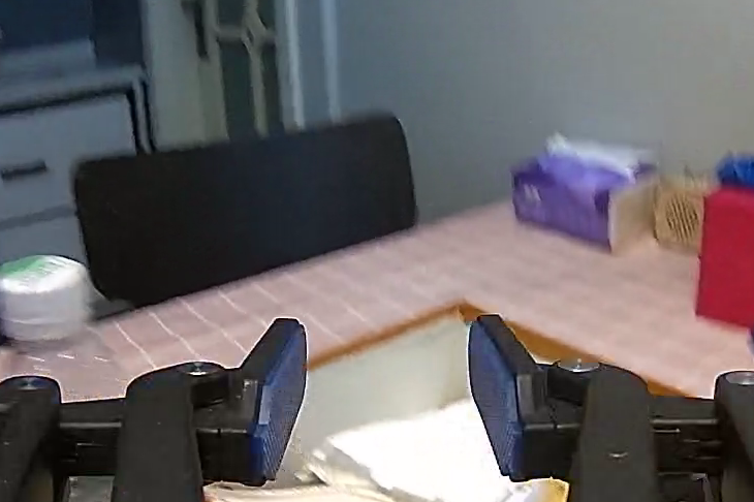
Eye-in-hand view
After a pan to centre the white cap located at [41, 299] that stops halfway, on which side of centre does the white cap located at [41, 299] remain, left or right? Left
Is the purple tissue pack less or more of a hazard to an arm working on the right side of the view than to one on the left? More
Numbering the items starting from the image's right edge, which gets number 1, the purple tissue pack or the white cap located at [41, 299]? The purple tissue pack
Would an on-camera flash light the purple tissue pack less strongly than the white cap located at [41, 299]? Yes
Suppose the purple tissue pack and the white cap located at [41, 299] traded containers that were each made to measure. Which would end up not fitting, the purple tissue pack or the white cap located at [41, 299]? The purple tissue pack
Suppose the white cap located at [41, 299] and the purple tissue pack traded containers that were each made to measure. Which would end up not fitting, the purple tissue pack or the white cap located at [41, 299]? The purple tissue pack
